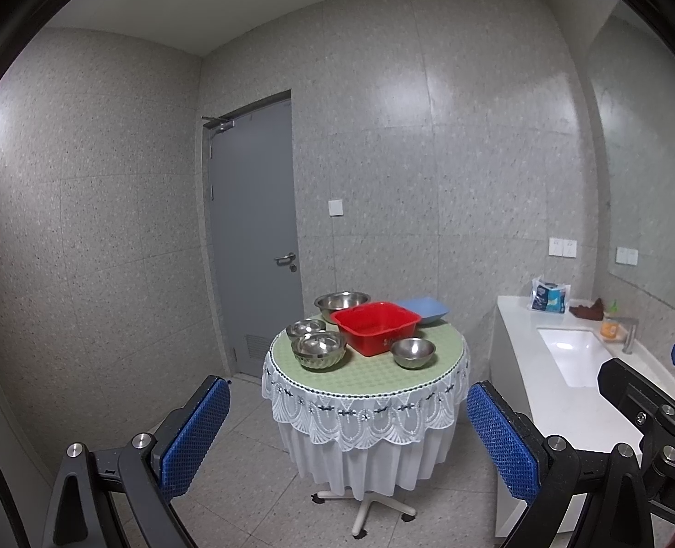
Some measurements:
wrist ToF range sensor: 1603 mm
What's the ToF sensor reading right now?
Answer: 1603 mm
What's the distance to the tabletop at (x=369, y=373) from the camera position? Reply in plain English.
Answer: The picture puts the tabletop at (x=369, y=373) at a depth of 0.62 m.
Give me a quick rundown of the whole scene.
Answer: It's a small tiled room with a closed door at the back and a sink counter on the right. A round table with a lace-edged cloth stands in the middle, holding metal bowls and plastic containers. Two gripper fingers with blue pads show in the foreground.
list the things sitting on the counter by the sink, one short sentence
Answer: There's a blue and white package, a dark reddish-brown object and an orange bottle by the faucet.
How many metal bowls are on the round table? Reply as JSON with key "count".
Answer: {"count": 4}
